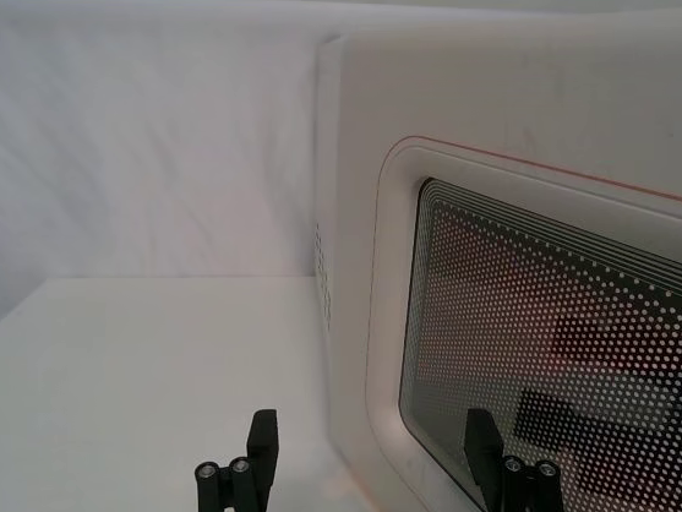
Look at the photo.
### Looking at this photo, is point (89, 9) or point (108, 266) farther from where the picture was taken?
Point (108, 266) is deeper.

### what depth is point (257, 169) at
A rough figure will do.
That's 537 millimetres.

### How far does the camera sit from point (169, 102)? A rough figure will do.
The camera is 497 millimetres from point (169, 102).

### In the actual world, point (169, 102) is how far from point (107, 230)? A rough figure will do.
162 millimetres

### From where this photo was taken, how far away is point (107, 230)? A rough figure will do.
Its depth is about 543 millimetres.

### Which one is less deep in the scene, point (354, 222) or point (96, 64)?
Point (354, 222), by the look of it.

